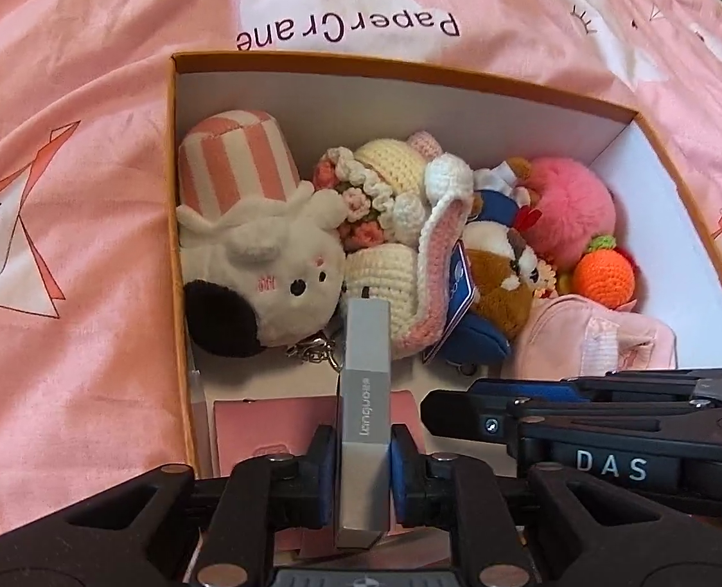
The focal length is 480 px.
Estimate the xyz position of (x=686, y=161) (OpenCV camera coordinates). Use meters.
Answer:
(0.344, -0.147, 0.411)

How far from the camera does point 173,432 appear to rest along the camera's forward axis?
21.0 centimetres

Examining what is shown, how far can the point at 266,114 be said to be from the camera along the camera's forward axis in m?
0.207

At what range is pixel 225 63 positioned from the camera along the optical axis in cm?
19.0

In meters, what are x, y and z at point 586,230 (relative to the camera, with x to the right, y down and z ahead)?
(0.147, -0.043, 0.288)

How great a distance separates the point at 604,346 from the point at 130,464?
0.835 feet

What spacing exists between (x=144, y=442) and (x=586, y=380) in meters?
0.202

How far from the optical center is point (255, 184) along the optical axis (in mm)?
199

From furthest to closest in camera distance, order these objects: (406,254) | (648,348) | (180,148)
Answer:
(648,348)
(406,254)
(180,148)

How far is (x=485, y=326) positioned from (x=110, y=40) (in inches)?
12.22

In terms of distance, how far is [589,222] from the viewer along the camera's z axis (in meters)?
0.287

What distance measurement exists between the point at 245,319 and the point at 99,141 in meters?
0.160

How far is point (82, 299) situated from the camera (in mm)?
218

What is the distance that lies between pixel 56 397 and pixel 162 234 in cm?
10.7

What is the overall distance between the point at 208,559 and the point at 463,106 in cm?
25.1

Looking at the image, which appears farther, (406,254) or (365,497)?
(406,254)

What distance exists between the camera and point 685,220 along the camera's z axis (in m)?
0.257

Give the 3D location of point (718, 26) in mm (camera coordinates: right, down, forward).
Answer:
(796, -619, 722)

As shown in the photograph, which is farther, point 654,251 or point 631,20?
point 631,20

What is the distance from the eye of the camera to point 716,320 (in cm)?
23.9

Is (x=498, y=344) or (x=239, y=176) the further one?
(x=498, y=344)

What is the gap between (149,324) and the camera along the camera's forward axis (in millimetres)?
227

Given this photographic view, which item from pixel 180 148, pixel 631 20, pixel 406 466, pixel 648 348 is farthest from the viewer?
pixel 631 20
